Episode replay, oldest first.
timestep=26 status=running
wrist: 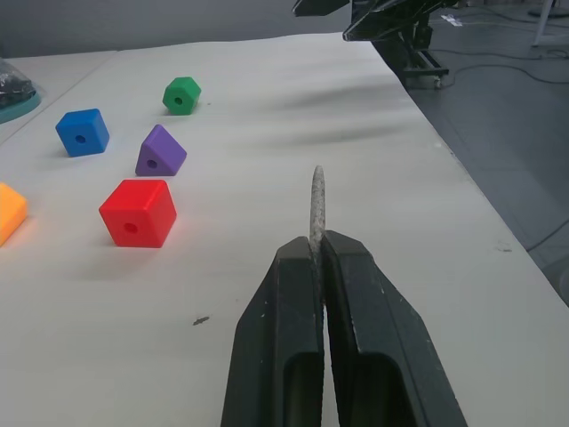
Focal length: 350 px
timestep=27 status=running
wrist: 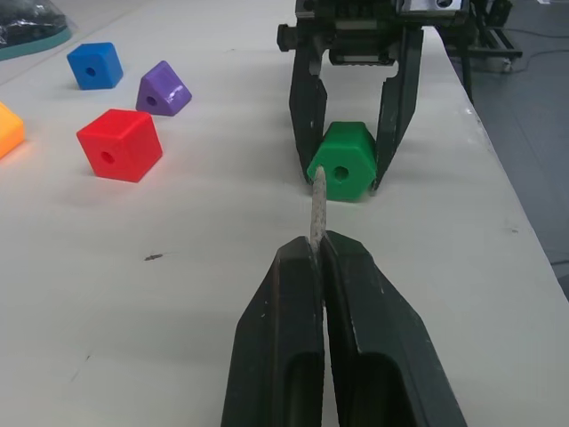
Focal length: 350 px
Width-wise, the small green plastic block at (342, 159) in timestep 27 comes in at 31 mm.
